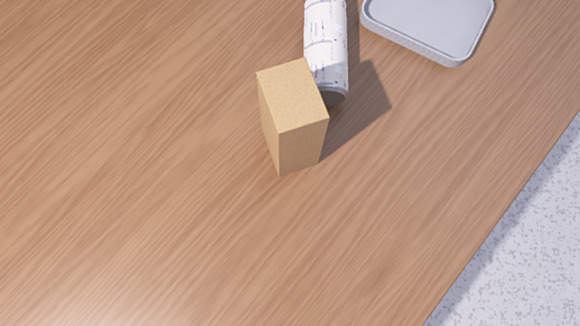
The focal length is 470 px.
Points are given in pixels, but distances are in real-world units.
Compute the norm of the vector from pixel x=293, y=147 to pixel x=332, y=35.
17 centimetres
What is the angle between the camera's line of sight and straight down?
17 deg
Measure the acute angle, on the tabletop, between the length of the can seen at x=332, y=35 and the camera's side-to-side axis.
89 deg
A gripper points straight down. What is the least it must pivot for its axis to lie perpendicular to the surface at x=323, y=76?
11 deg
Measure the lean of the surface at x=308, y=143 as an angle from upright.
0 deg
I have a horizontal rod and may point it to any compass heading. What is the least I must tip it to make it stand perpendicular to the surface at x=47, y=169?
90 deg
